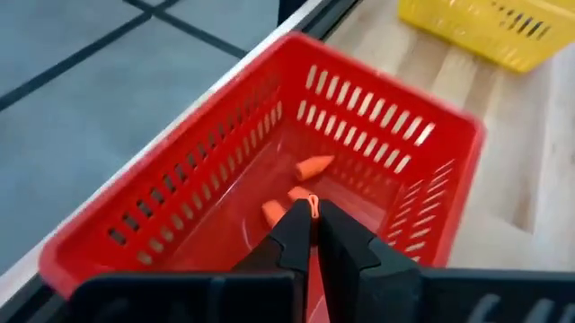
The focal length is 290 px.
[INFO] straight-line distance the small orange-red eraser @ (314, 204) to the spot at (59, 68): 1.71 m
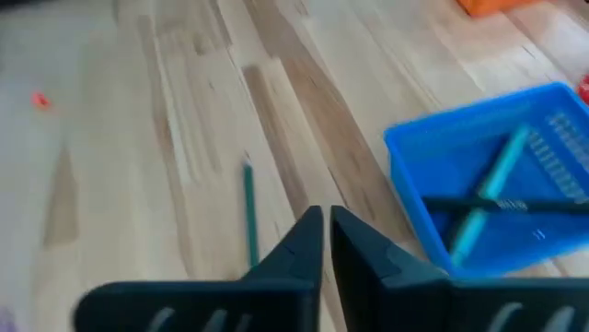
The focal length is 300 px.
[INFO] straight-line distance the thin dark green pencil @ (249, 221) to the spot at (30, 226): 0.20 m
